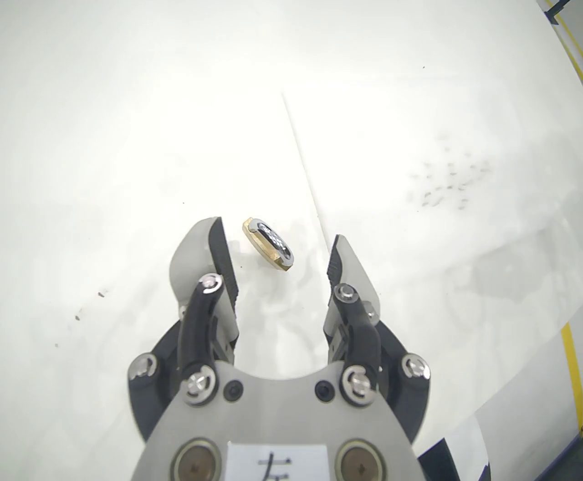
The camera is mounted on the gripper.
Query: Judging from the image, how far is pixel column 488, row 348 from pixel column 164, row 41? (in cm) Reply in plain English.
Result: The distance of pixel column 488, row 348 from pixel column 164, row 41 is about 43.5 cm.
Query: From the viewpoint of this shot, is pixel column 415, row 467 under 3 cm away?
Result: no
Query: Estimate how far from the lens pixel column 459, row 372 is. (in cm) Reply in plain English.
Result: Along the camera's viewing axis, pixel column 459, row 372 is 20.7 cm out.
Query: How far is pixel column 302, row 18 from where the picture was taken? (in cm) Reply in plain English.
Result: The picture puts pixel column 302, row 18 at a depth of 20.5 cm.
